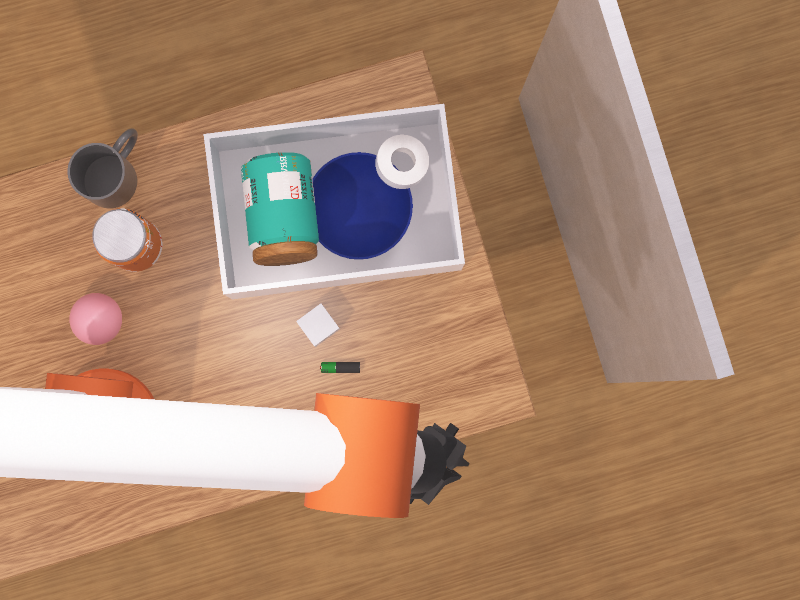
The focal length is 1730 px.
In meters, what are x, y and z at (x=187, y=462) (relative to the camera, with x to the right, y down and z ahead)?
(-0.200, 0.153, 1.628)

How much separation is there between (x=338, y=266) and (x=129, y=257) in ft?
0.937

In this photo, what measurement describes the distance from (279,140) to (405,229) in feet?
0.659

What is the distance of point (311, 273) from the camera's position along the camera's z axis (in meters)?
2.249

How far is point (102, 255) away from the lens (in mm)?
2112

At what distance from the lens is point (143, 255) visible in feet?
7.012

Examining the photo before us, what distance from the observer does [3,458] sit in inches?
61.63

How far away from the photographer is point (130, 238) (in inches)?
83.16

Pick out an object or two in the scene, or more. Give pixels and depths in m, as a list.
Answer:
- ball [95,318]: 2.182 m
- mug [105,172]: 2.254 m

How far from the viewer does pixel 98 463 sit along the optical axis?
159.9cm

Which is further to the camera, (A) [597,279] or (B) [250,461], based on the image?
(A) [597,279]

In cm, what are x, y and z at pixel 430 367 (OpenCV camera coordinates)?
(4.0, 8.8, 224.6)

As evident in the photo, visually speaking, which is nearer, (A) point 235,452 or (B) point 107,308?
(A) point 235,452

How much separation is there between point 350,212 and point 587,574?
1.029m

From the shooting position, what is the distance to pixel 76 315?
2.188 meters

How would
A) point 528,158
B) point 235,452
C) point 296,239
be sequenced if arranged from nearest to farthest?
point 235,452 → point 296,239 → point 528,158

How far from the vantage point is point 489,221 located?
3029 millimetres

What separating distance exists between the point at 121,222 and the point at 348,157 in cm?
30.5
